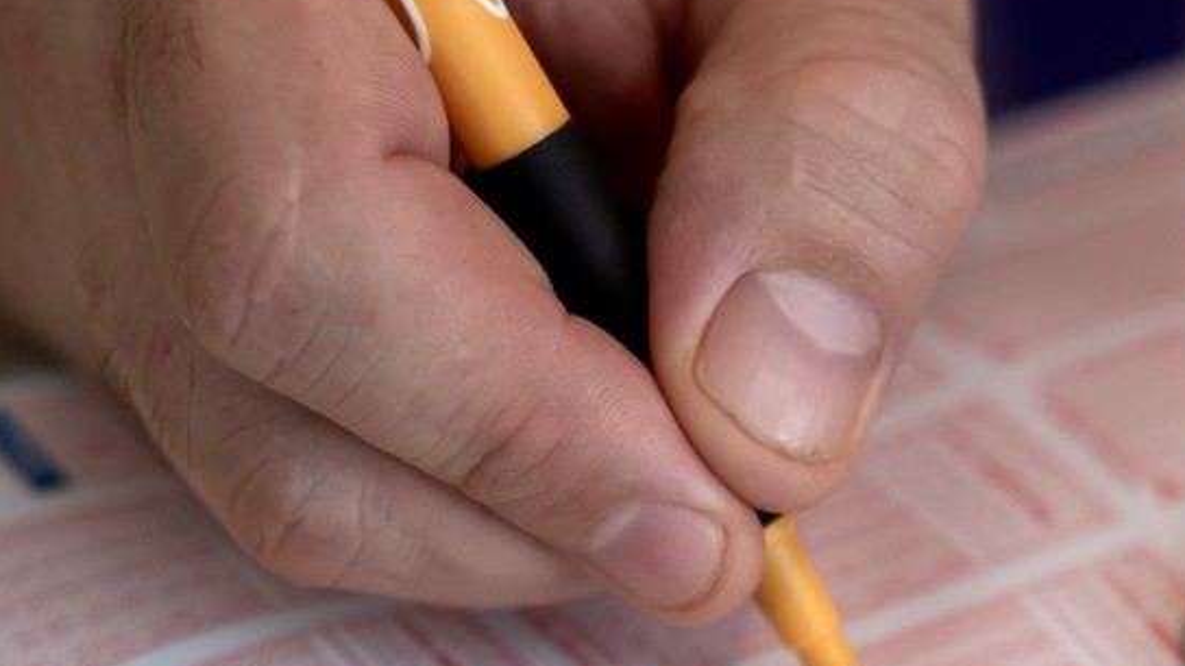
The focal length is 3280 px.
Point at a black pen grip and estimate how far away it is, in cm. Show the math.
Pixel: (576, 238)
Edges: (526, 153), (765, 525)
Size in pixels = √((765 − 526)² + (525 − 153)²) = 442 px
Physical size ≈ 2.9 cm
Depth = focal length × physical size / size in pixels = 3280 × 2.9 / 442 = 21.5 cm
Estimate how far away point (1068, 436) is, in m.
0.27
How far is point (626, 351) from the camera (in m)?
0.22
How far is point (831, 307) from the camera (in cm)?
21.8
